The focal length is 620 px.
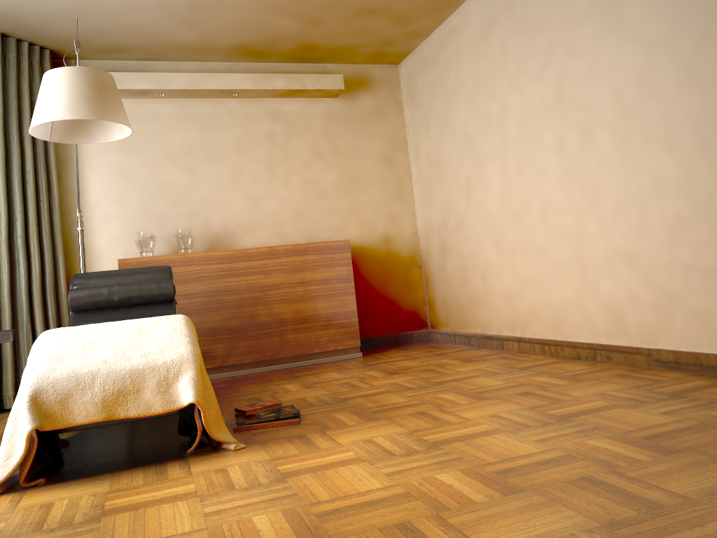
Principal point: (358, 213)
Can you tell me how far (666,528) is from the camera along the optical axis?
1.27 meters

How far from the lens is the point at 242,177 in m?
5.01

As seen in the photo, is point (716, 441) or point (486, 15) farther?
point (486, 15)

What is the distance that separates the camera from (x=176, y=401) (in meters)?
2.22

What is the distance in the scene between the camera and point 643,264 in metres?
3.03

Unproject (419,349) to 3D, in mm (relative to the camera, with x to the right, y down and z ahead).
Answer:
(466, 1051, 4761)

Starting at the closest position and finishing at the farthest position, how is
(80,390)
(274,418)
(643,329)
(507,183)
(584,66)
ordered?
(80,390)
(274,418)
(643,329)
(584,66)
(507,183)

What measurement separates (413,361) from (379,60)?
2.68 metres

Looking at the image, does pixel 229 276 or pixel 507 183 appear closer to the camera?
pixel 507 183

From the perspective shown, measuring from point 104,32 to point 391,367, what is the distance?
3015 mm

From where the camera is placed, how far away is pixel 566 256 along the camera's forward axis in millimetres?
3573

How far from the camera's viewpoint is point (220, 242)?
4.89 metres

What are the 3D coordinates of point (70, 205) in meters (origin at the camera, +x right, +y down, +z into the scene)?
(-2.13, -0.06, 4.57)

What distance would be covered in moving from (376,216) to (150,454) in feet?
10.6

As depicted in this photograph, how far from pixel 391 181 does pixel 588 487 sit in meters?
4.01

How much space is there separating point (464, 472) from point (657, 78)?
2062mm

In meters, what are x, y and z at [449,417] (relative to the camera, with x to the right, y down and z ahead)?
(0.36, 0.81, 2.45)

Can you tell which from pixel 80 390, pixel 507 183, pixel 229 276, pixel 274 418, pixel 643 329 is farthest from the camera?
pixel 229 276

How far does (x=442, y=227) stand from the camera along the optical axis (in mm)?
5007

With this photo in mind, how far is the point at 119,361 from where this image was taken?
2.27m

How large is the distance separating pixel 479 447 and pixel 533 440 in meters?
0.18

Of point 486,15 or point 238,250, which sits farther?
point 238,250

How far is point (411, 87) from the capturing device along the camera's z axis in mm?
5394
